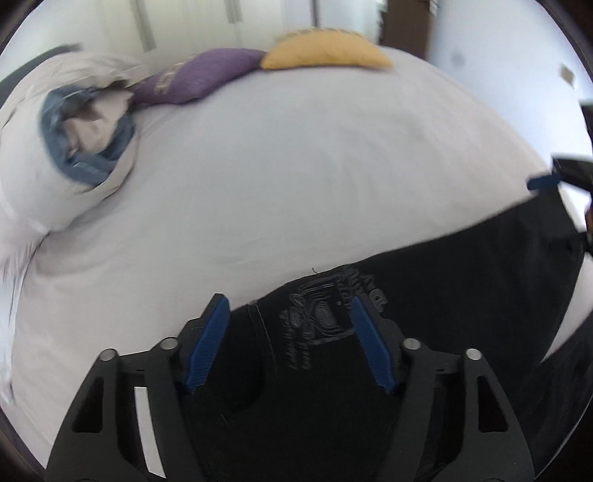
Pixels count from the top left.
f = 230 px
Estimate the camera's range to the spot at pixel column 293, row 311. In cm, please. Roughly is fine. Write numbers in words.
twenty-one centimetres
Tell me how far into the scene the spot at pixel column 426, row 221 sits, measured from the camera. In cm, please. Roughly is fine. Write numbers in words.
twenty-eight centimetres
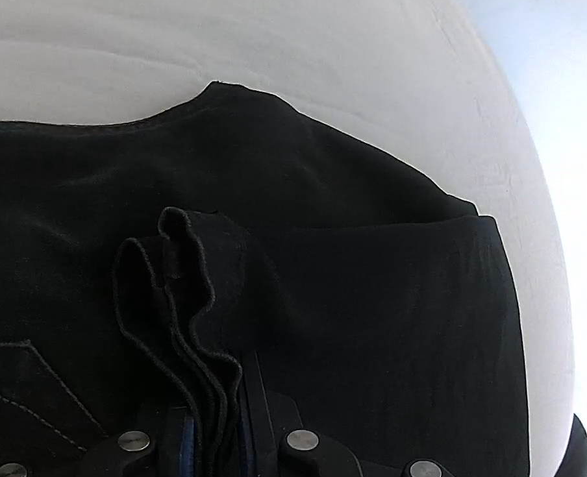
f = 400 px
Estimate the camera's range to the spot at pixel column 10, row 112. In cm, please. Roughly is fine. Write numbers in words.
thirteen centimetres
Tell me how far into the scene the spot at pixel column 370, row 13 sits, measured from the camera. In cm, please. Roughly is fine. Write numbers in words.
thirty-nine centimetres
